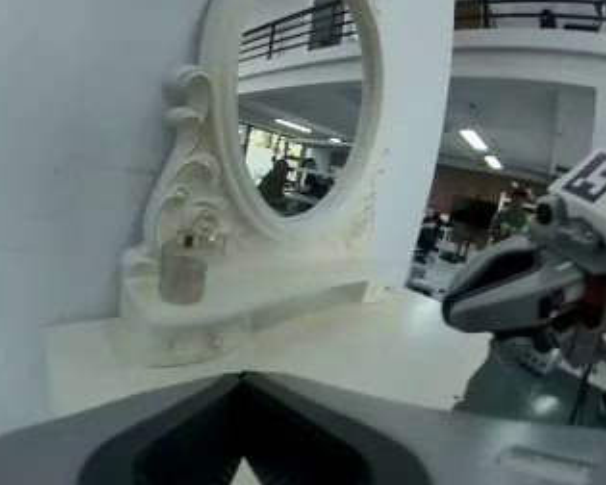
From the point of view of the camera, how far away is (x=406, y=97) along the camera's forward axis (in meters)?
0.987

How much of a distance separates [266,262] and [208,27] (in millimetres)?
474

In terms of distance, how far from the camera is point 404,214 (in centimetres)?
123.5

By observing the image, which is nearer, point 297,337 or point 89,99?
point 89,99

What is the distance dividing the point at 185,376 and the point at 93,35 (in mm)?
550

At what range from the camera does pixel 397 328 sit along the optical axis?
0.753 meters

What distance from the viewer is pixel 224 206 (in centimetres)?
51.5

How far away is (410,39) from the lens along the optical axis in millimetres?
929

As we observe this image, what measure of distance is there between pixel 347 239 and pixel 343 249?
32 mm

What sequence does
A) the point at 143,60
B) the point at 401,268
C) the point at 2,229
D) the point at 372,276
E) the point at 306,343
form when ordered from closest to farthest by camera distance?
the point at 2,229, the point at 143,60, the point at 306,343, the point at 372,276, the point at 401,268

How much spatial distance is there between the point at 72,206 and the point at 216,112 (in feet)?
0.927

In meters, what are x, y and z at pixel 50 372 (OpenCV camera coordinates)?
(-0.340, 0.190, 0.287)

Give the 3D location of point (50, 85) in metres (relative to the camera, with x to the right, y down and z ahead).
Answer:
(-0.354, -0.238, 0.289)

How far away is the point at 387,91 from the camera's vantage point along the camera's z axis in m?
0.856

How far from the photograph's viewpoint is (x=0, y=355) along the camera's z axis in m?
0.315

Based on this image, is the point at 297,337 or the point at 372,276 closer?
the point at 297,337

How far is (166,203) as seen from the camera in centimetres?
43.0

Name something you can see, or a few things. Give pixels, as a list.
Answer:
- small glass bottle [181,266]
